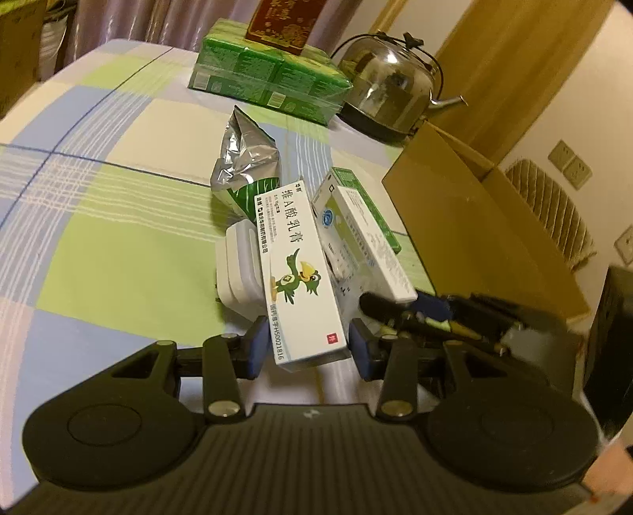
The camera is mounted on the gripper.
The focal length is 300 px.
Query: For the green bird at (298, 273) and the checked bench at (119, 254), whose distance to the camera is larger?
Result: checked bench
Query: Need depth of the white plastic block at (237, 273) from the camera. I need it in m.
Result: 0.177
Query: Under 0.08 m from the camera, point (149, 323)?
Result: no
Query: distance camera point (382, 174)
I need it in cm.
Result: 49.2
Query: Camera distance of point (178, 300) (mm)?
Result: 201
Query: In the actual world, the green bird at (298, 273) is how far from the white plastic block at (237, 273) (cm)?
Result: 4.3
